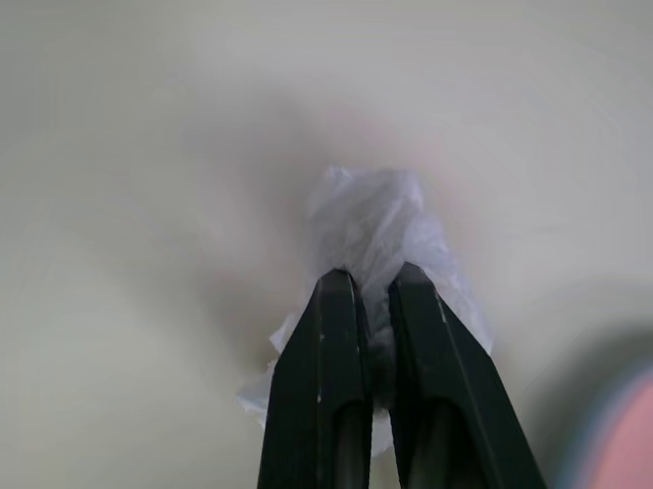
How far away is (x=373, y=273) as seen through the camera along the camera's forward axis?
0.081 m

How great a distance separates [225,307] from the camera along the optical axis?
138 millimetres

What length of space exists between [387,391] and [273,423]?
22 millimetres

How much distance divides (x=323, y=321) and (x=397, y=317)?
0.043 feet

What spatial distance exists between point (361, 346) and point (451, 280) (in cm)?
4.1

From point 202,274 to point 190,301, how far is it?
0.033 feet

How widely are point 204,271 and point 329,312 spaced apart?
0.084 m

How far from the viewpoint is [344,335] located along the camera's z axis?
0.210 ft

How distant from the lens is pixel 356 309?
0.231 ft

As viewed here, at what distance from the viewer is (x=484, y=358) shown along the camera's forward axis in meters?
0.064

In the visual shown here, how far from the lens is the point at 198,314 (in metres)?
0.135

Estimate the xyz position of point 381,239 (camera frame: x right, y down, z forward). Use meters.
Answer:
(0.012, -0.001, 0.086)

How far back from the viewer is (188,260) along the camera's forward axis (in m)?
0.141

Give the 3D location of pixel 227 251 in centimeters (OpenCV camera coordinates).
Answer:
(-3.4, 0.3, 14.5)

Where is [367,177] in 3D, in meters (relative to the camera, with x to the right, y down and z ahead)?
(0.011, -0.016, 0.101)

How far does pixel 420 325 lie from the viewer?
6.6 centimetres

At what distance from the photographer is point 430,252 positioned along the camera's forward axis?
0.090 meters

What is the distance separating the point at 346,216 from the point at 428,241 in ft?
0.064
